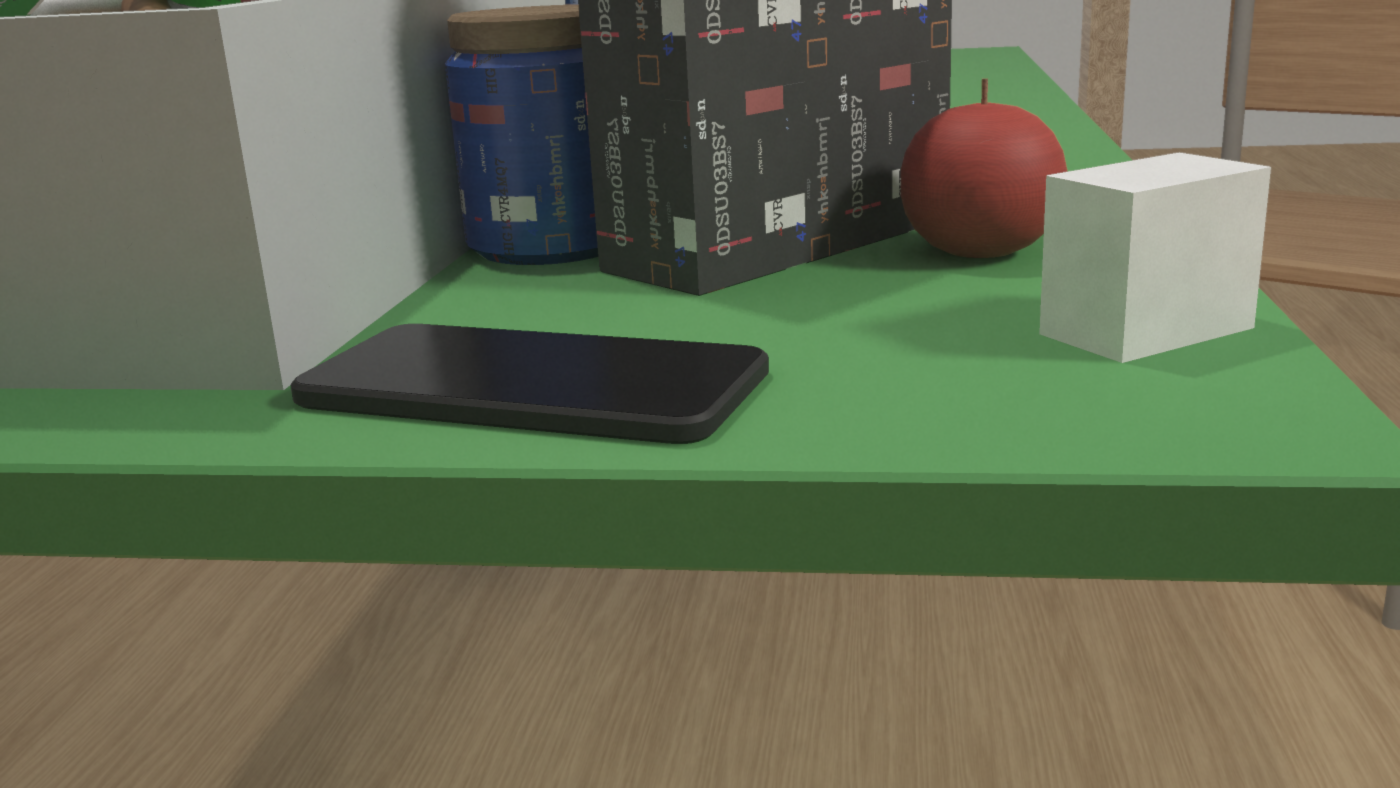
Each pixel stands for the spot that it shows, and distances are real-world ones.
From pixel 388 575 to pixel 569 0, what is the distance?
0.916 m

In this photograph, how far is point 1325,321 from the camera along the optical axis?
2784 mm

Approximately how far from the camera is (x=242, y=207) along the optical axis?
1.301ft

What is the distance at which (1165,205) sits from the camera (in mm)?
390

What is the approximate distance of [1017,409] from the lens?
0.368 metres

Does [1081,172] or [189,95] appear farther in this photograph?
[1081,172]

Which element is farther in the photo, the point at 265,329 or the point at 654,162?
the point at 654,162

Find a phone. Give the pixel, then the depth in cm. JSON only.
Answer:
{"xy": [539, 381], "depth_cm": 38.7}

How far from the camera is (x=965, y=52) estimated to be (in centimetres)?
131.3

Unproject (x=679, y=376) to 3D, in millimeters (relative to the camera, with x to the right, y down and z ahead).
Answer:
(-6, -5, 385)

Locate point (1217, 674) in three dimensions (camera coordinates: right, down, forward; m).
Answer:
(0.626, 0.339, 1.538)

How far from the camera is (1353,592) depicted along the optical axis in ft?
5.584

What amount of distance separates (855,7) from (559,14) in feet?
0.399

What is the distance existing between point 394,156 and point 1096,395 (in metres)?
0.288

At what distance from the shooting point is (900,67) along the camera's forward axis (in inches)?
21.62

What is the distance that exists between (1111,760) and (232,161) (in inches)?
49.53

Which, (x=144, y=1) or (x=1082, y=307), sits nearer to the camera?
(x=1082, y=307)

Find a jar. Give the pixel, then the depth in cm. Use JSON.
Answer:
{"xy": [522, 134], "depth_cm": 53.2}

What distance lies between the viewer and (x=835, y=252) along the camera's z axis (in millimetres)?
547
